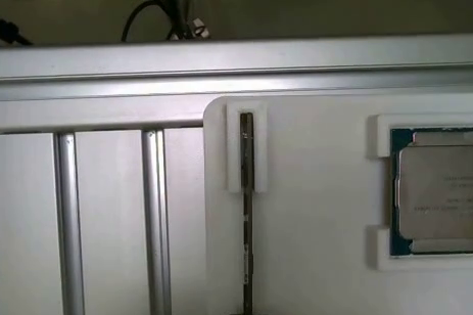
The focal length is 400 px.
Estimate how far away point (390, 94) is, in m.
0.17
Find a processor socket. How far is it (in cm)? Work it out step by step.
Pixel: (446, 203)
Edge pixels: (446, 129), (446, 253)
Size in pixels = 253 − 129 = 124 px
Actual size ≈ 5.0 cm
Distance from the camera = focal length × actual size ÷ size in pixels = 400 × 5.0 ÷ 124 = 16.1 cm
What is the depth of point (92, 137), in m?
0.18
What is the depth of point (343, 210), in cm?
17.1
